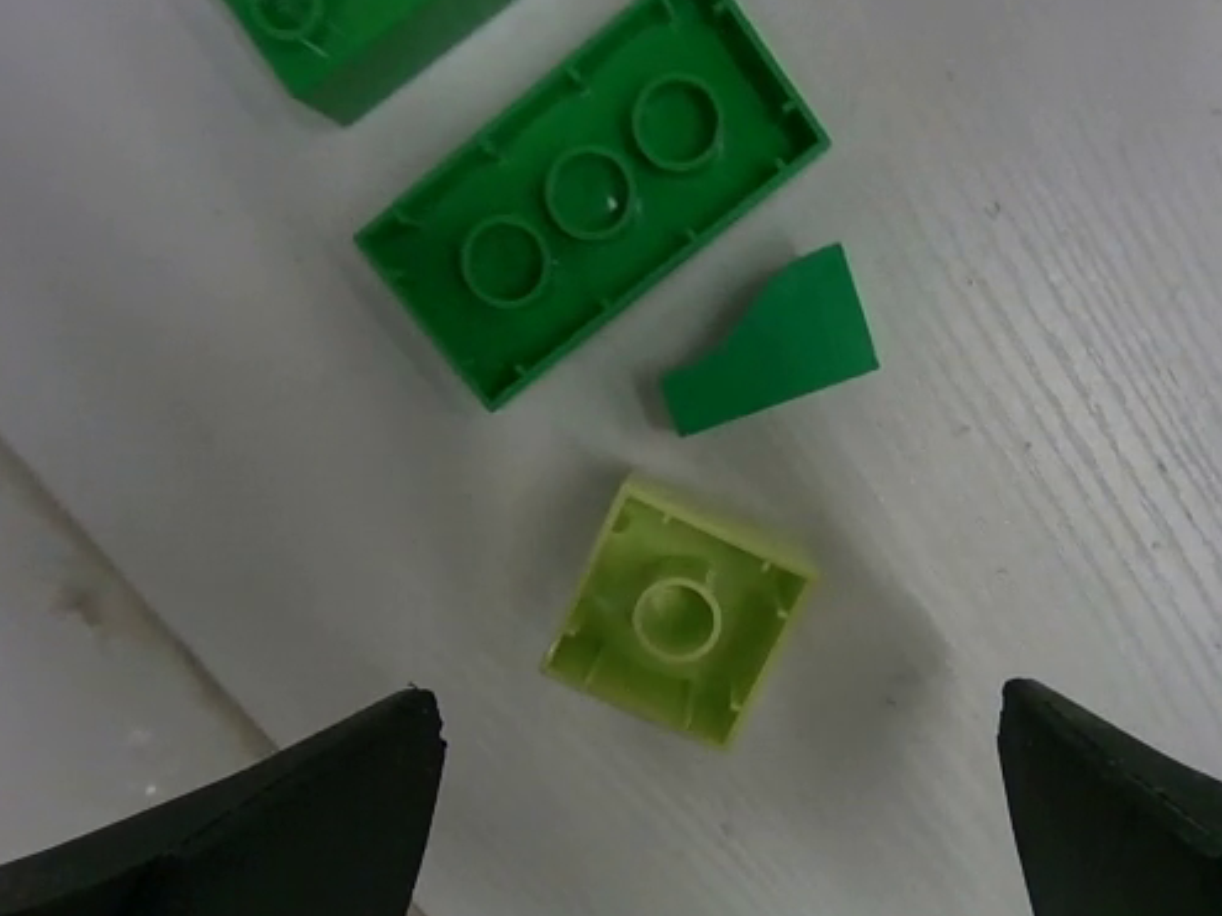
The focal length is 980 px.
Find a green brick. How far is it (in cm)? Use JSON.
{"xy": [667, 127], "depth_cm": 13.9}
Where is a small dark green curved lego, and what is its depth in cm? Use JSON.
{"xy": [801, 339], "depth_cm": 14.1}
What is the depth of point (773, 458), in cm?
16.0
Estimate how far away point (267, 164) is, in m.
0.149
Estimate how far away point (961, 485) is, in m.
0.162
